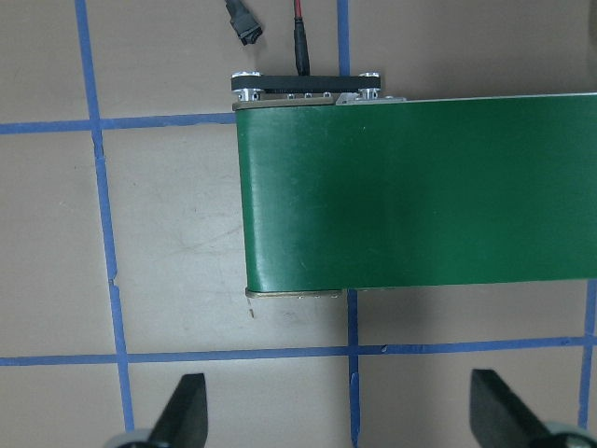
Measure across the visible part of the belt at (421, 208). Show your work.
True size ~ 14.8 cm
Endpoints: (416, 101), (425, 285)
Apparent size = sqrt((425 - 416)**2 + (285 - 101)**2) = 184 px
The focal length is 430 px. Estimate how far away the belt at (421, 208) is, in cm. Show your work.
Distance from the camera = focal length * true size / apparent size = 430 * 14.8 / 184 = 34.6 cm
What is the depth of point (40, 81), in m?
0.405
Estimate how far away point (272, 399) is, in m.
0.456
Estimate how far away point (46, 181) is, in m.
0.421
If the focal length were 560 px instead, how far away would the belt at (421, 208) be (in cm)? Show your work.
Distance from the camera = focal length * true size / apparent size = 560 * 14.8 / 184 = 45.0 cm
